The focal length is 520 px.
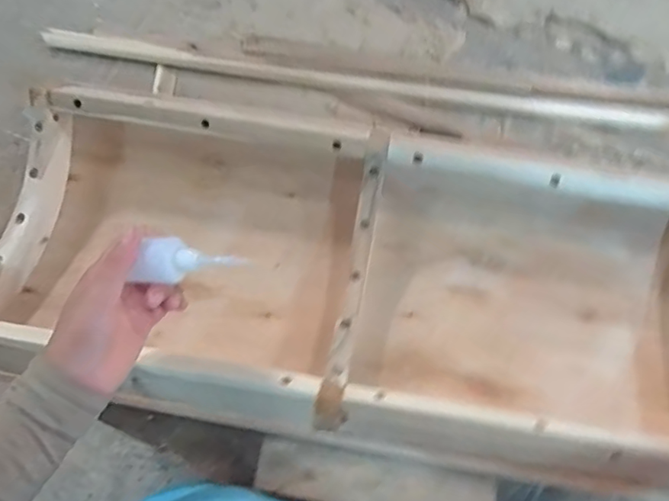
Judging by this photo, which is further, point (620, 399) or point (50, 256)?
point (50, 256)

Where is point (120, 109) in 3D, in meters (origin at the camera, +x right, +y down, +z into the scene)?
(-0.210, -0.139, 0.522)

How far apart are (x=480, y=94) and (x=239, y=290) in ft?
1.187

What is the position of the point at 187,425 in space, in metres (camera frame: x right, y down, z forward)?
(-0.149, 0.179, 0.529)

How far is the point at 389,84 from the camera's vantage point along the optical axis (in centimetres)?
62.6

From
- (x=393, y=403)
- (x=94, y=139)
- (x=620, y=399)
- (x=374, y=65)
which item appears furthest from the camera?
(x=374, y=65)

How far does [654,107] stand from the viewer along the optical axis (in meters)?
0.608

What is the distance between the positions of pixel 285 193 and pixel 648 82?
0.451m

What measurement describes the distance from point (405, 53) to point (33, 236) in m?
0.462

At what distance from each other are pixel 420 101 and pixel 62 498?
126.8 centimetres

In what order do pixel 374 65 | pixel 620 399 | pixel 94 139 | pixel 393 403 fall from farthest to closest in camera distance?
pixel 374 65
pixel 94 139
pixel 620 399
pixel 393 403

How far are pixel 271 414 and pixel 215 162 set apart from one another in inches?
10.58

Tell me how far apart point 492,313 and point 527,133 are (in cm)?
22.1

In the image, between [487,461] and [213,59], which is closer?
[487,461]

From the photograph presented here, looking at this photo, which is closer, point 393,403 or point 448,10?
point 393,403

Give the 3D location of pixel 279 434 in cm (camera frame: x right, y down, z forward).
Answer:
(-4.8, 16.1, 45.2)

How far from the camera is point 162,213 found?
1.883 feet

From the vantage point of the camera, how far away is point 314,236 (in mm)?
562

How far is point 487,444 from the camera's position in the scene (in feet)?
1.409

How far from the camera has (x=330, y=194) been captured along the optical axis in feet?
1.836

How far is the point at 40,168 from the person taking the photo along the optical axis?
539 millimetres

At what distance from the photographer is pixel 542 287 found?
1.771 ft

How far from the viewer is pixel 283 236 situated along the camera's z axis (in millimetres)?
567
